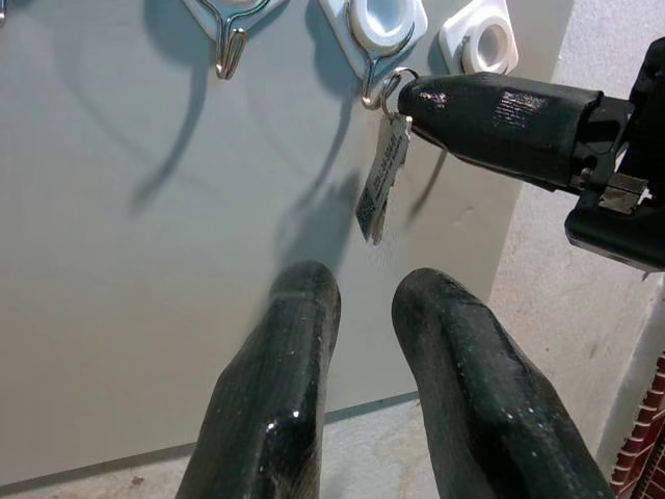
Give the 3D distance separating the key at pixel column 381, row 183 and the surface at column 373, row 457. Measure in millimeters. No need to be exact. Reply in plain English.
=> 205 mm
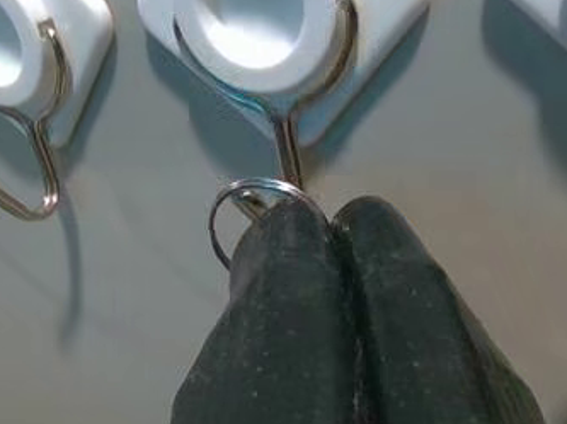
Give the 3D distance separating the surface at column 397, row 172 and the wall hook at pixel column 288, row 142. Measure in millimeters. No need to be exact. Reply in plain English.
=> 21 mm
